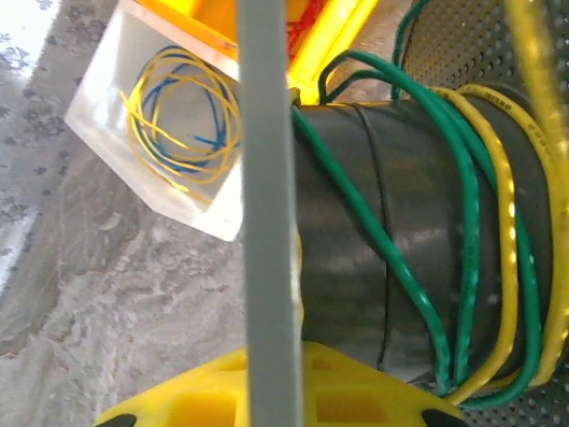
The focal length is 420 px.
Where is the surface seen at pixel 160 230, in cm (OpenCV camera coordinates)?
(-12.1, 1.7, 40.8)

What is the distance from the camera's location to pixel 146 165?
1.134 feet

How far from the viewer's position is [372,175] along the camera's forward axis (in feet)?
0.295

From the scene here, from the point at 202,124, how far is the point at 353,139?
0.306 metres

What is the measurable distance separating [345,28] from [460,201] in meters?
0.242

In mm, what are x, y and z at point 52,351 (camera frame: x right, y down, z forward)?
(-268, 159, 475)

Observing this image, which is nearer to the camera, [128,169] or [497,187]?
[497,187]

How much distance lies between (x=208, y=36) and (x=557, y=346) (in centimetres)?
27.7

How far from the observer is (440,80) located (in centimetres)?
13.9

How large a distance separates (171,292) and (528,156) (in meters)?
0.356

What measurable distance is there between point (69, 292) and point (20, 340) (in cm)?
11.2

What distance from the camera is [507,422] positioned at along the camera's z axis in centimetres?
11.3

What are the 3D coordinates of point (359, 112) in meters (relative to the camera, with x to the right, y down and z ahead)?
(0.018, -0.024, 0.102)

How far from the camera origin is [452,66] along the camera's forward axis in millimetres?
132

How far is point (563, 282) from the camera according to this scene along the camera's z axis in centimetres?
8.6

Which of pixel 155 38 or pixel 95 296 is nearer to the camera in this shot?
pixel 155 38

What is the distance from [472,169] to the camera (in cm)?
8.6

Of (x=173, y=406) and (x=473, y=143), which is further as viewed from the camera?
(x=473, y=143)

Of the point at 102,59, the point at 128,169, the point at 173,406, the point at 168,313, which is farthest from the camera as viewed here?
the point at 168,313

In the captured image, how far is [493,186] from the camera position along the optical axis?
0.289ft

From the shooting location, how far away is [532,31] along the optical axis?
0.096 meters

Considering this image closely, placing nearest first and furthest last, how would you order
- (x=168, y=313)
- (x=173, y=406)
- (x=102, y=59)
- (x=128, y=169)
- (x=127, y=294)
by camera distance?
(x=173, y=406)
(x=128, y=169)
(x=102, y=59)
(x=168, y=313)
(x=127, y=294)
